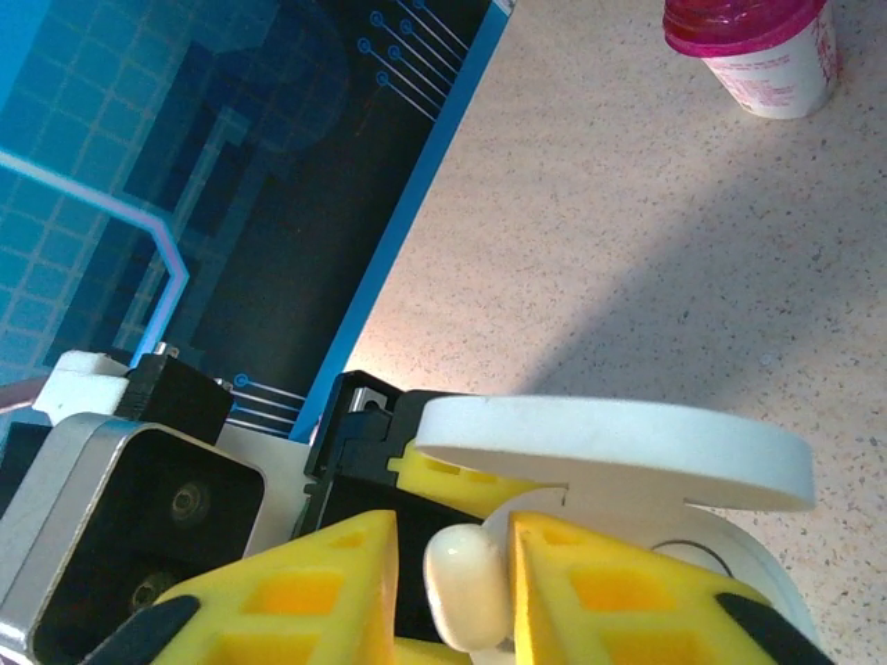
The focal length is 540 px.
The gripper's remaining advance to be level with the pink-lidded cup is twenty-nine centimetres.
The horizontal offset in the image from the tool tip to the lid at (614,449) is two centimetres to the right.
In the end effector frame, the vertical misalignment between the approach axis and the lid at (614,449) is three centimetres up.
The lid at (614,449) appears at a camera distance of seven centimetres.
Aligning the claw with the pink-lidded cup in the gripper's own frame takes nineteen centimetres to the right and nine centimetres up.
